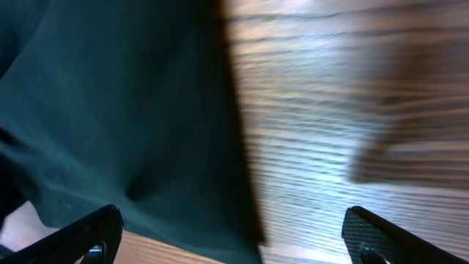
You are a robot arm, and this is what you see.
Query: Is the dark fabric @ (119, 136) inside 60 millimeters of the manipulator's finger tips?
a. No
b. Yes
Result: a. No
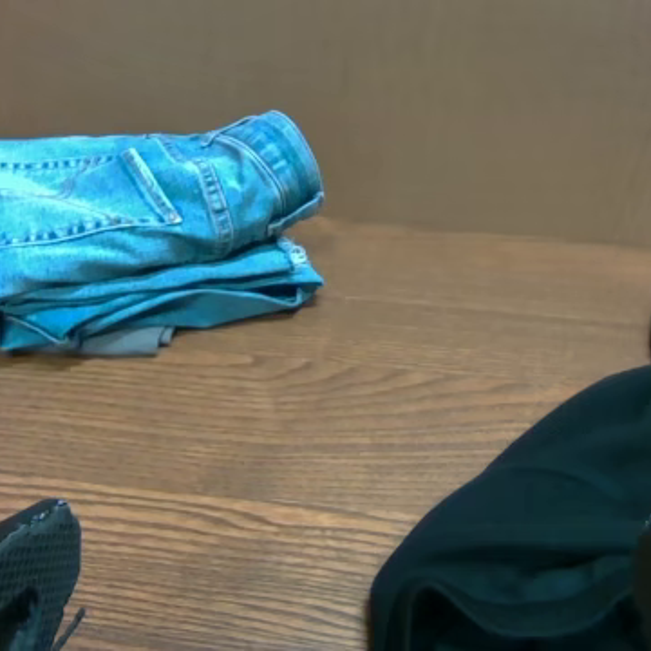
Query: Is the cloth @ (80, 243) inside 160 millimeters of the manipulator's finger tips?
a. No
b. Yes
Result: a. No
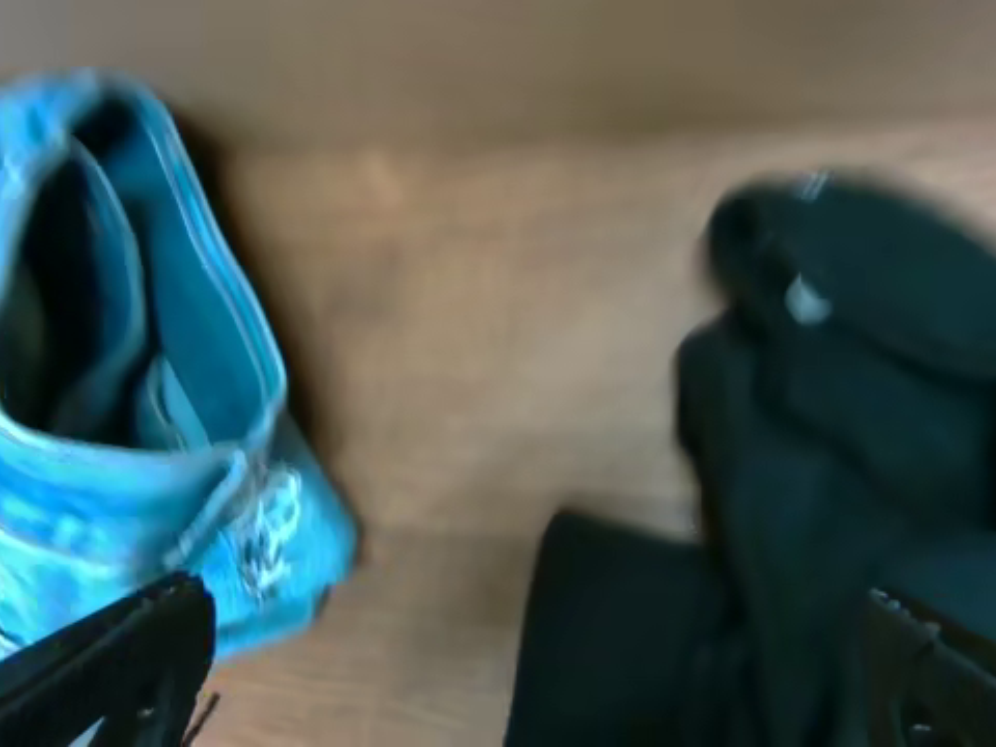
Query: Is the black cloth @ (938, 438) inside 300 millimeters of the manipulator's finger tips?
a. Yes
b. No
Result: a. Yes
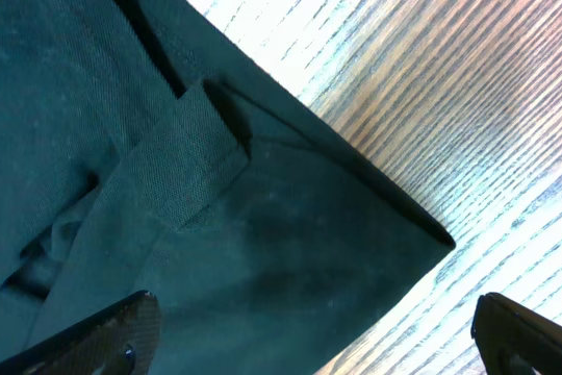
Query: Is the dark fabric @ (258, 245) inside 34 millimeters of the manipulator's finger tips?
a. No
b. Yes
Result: a. No
